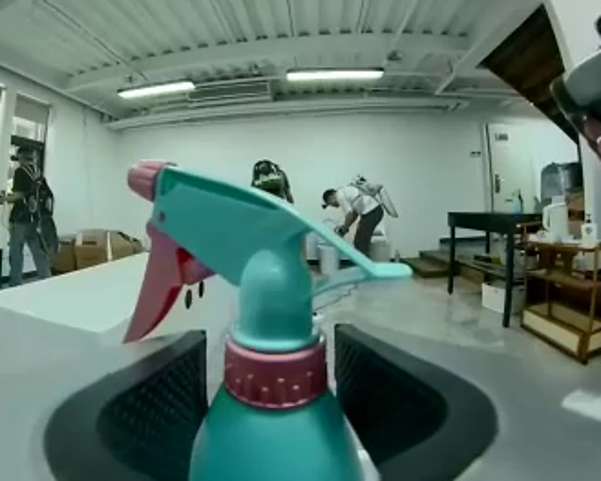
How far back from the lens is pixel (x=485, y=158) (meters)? About 4.336 meters.
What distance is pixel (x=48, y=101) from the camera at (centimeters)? Maybe 269.6 centimeters.
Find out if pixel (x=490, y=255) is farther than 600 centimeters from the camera No.
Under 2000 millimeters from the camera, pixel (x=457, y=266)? No.
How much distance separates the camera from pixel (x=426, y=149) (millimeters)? Maybe 4324 millimeters.
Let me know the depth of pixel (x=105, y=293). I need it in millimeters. 1035 millimeters from the camera.
